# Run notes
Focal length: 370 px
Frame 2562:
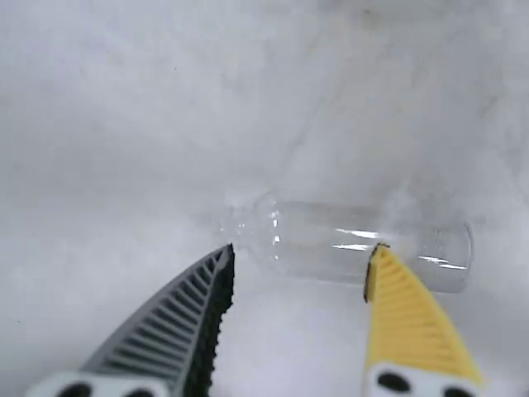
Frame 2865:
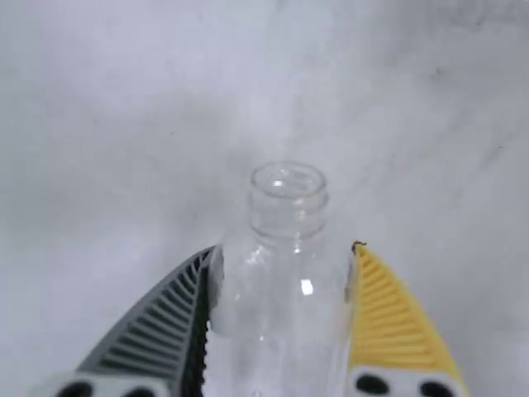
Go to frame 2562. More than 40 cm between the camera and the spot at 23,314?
no
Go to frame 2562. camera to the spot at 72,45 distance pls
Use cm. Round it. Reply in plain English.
That's 17 cm.
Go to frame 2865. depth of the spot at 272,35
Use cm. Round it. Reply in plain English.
Somewhere near 13 cm.
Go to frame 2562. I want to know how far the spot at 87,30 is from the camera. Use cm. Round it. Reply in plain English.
17 cm.
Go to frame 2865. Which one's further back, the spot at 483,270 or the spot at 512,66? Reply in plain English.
The spot at 483,270 lies farther out.
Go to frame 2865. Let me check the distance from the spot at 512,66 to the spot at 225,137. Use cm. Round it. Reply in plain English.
About 11 cm apart.
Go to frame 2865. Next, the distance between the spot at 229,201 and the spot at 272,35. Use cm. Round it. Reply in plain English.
roughly 6 cm
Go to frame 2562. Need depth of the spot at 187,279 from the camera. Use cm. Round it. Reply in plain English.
Roughly 11 cm.
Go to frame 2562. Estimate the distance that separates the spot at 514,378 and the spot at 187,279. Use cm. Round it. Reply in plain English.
They're about 21 cm apart.
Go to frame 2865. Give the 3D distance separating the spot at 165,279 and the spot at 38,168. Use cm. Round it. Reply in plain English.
Looks like 7 cm.
